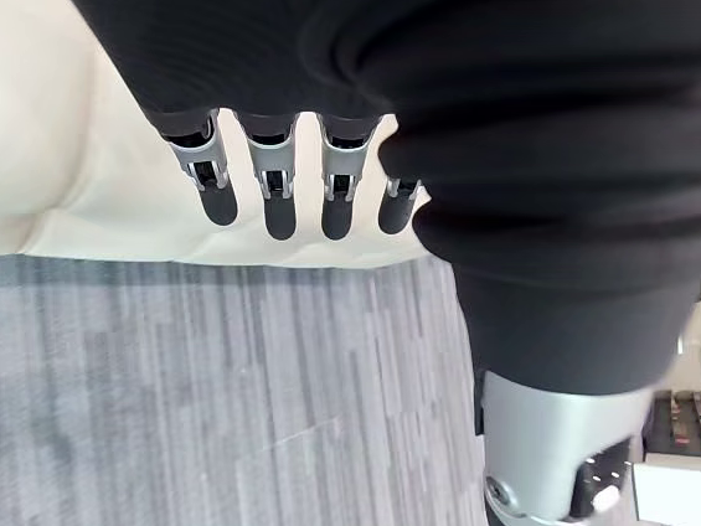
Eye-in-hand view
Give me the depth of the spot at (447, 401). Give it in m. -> The depth is 1.269 m.
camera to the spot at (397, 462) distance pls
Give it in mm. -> Estimated at 1016 mm.
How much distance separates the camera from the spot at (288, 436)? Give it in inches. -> The spot at (288, 436) sits about 30.8 in away.
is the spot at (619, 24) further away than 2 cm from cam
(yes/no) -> yes
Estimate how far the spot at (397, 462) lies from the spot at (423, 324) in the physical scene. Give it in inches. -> That's roughly 16.9 in.
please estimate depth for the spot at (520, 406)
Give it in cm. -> The depth is 6.8 cm.
